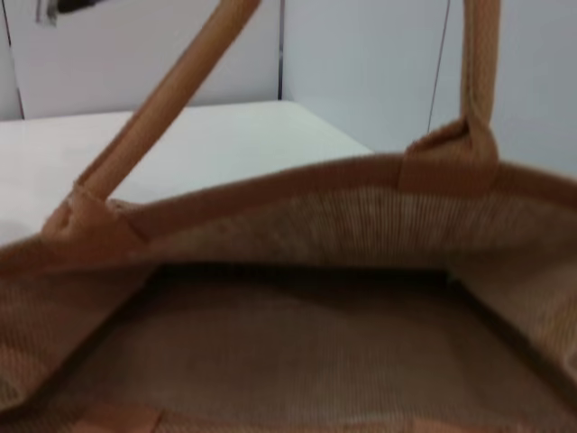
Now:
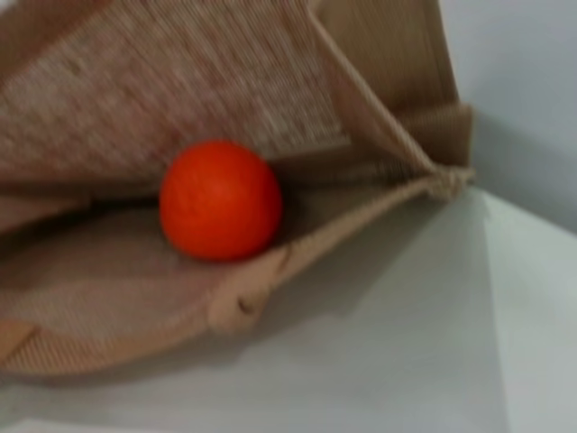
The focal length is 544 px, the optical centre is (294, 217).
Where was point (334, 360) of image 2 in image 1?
out of view
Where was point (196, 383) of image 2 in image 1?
out of view
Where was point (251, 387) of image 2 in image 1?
out of view
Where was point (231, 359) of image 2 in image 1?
out of view
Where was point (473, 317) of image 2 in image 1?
out of view
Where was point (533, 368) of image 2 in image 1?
out of view
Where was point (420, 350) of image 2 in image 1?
out of view
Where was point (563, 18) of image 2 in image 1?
out of view
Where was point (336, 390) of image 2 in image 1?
out of view
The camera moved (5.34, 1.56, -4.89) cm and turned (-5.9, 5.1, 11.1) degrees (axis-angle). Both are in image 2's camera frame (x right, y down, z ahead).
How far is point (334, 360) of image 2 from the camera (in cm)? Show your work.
Match in image 1: out of view, so can't triangulate
Estimated depth ≈ 29.6 cm
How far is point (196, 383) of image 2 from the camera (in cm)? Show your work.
Match in image 1: out of view, so can't triangulate
Estimated depth ≈ 30.3 cm
